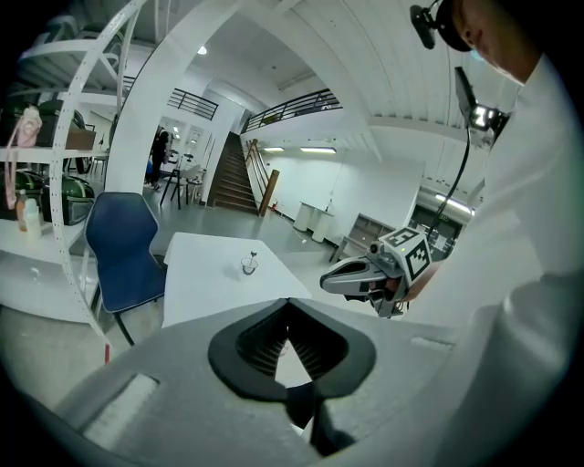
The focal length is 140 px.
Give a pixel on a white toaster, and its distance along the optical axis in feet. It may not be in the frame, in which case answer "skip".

skip

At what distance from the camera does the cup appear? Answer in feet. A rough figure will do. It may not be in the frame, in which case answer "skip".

It's about 2 feet away.

